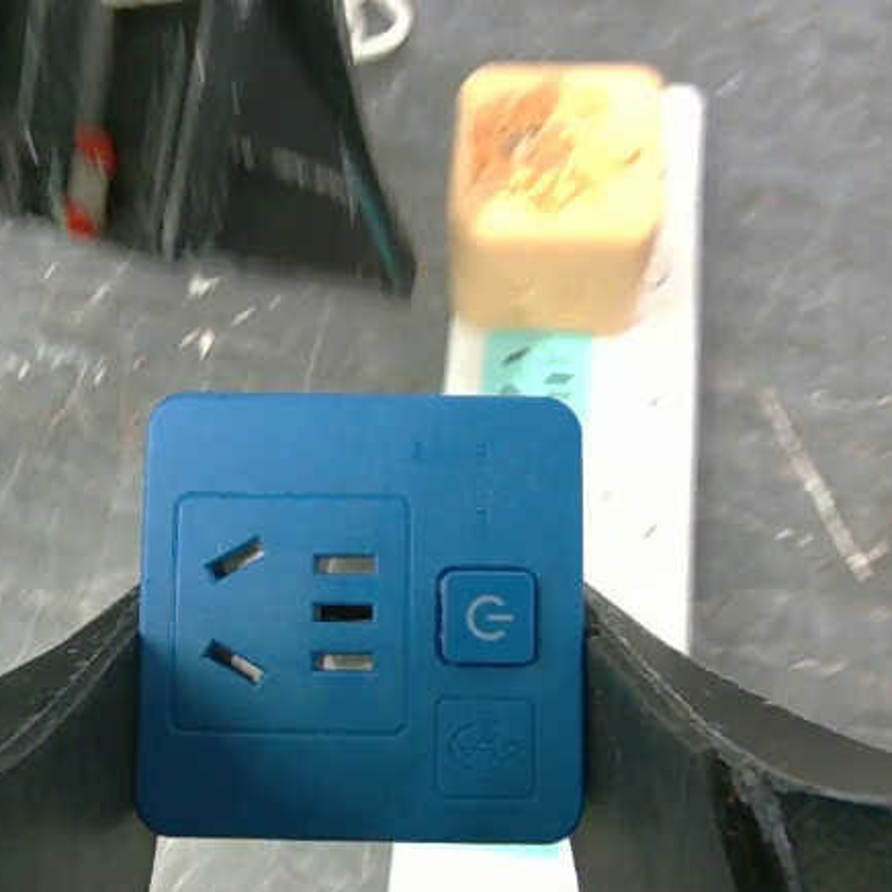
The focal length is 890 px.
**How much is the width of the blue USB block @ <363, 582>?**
Around 0.058 metres

